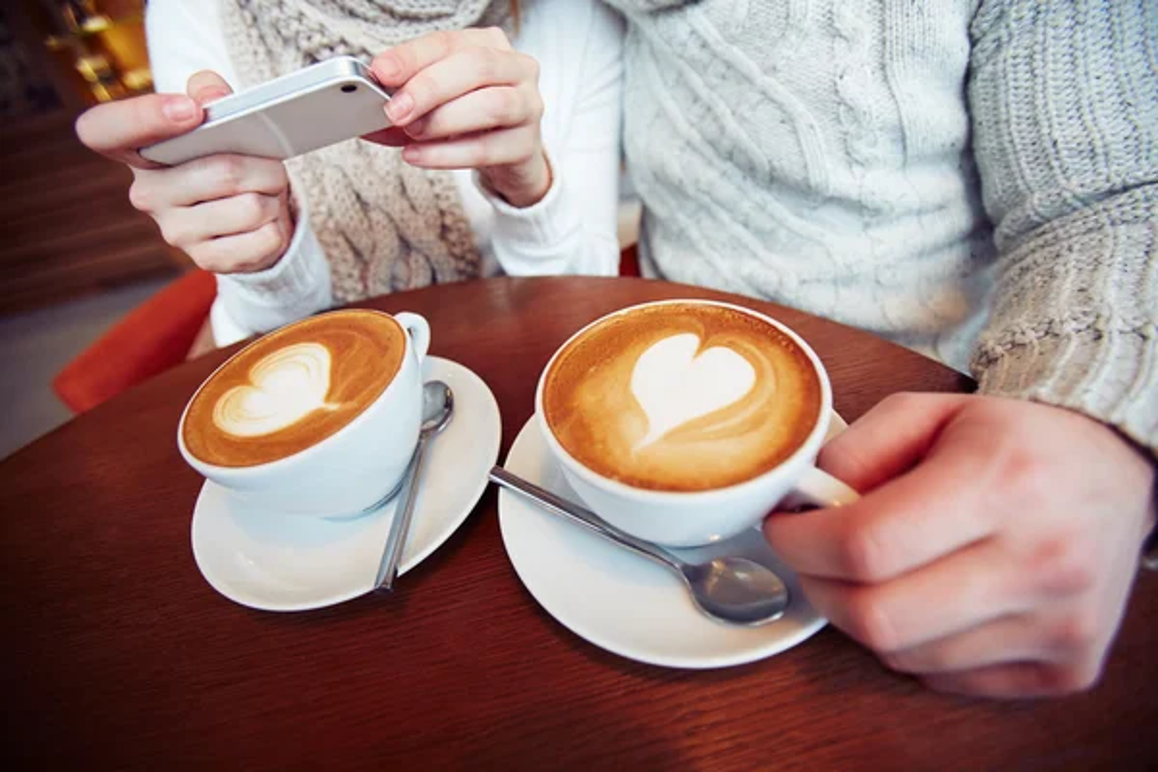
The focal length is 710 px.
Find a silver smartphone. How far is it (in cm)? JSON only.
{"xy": [286, 116], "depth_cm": 33.8}
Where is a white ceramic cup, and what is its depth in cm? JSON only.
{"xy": [716, 500], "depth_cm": 25.5}
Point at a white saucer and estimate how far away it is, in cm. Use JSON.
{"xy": [634, 583], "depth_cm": 29.3}
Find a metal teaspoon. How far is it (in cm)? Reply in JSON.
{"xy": [703, 579], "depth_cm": 28.6}
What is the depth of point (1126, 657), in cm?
25.3
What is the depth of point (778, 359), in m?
0.308
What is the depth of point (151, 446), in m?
0.428
